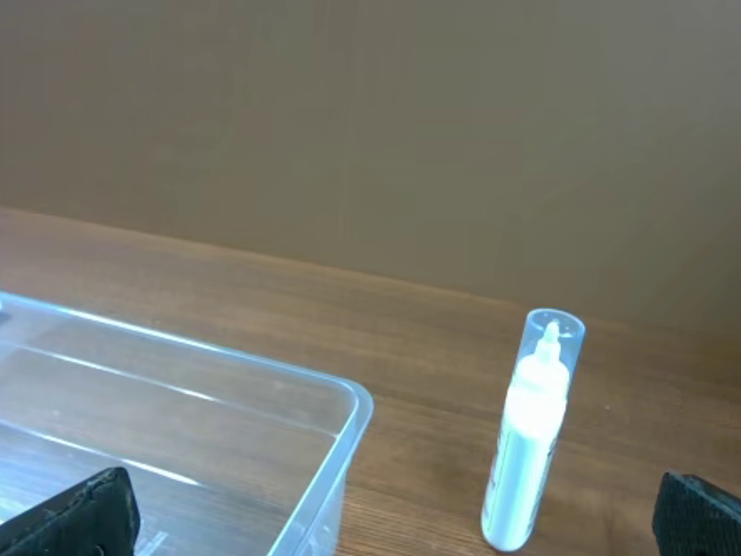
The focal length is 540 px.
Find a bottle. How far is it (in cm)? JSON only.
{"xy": [551, 344], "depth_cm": 26.9}
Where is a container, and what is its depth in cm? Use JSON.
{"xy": [65, 393], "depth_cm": 38.9}
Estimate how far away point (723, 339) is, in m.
0.581
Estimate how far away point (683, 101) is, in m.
0.490
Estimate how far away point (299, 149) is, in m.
0.598
